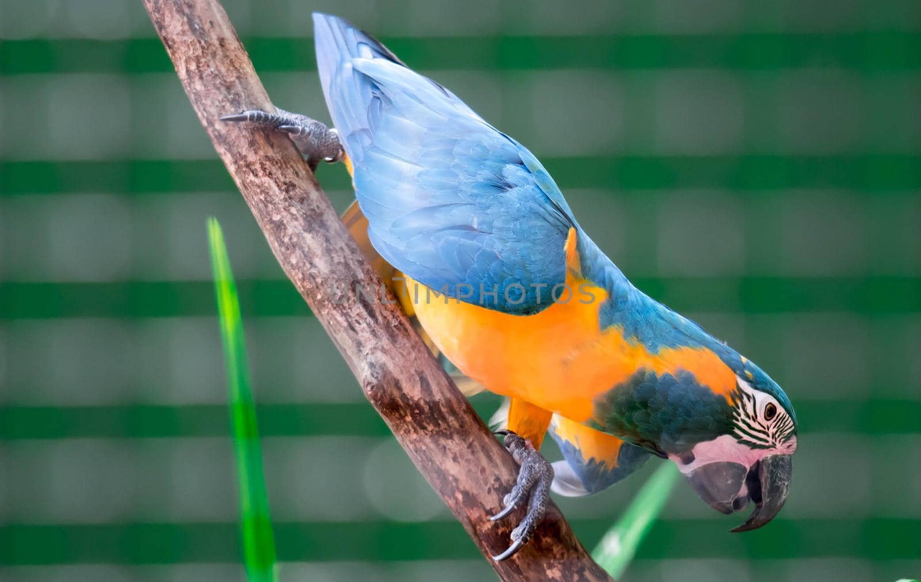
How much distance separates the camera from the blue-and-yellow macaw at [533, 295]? 64.8 centimeters
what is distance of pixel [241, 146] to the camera 69.9 centimeters
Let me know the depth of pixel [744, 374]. 67.0 centimeters
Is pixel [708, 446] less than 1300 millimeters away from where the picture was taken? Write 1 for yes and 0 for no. 1
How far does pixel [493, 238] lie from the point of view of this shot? 65.8 centimeters
